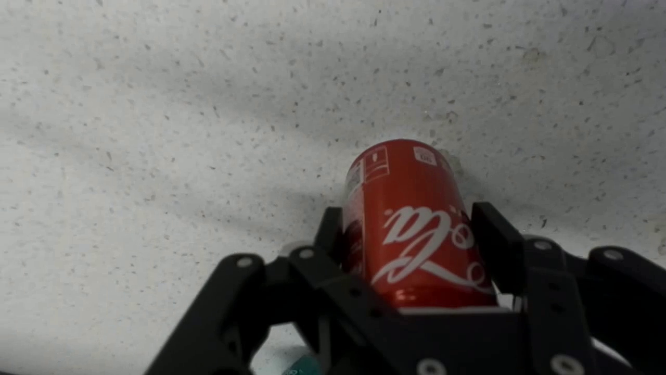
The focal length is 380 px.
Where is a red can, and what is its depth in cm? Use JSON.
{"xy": [412, 254], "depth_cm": 12.8}
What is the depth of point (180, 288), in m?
0.27
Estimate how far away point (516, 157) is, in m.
0.20
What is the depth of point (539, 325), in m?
0.08
